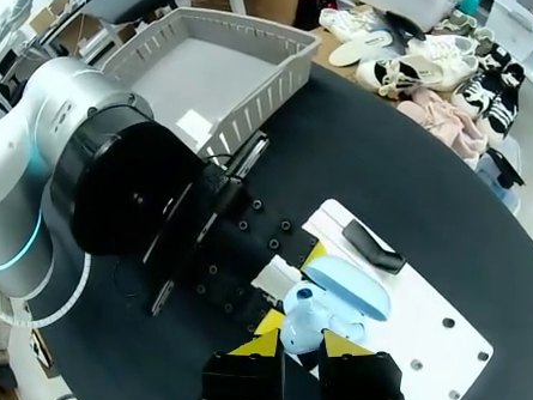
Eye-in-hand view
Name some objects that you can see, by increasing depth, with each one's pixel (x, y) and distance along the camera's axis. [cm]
- black plastic part: [115, 179], 7.9 cm
- black plastic part: [355, 232], 24.5 cm
- gray plastic crate: [212, 78], 33.6 cm
- black sneaker: [476, 96], 53.2 cm
- white sneaker: [434, 48], 53.8 cm
- white sneaker: [387, 78], 54.4 cm
- white slipper: [352, 52], 60.4 cm

